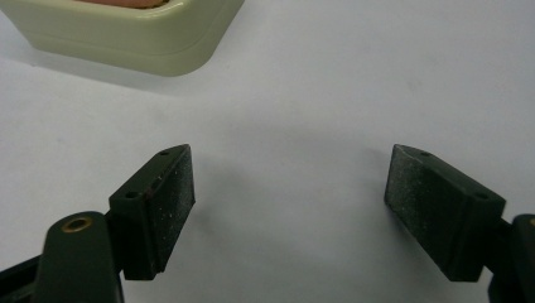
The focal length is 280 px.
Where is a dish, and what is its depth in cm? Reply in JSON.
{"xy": [125, 38], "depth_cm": 12.9}
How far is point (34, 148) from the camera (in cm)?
12.8
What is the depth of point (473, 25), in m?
0.145
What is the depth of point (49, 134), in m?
0.131
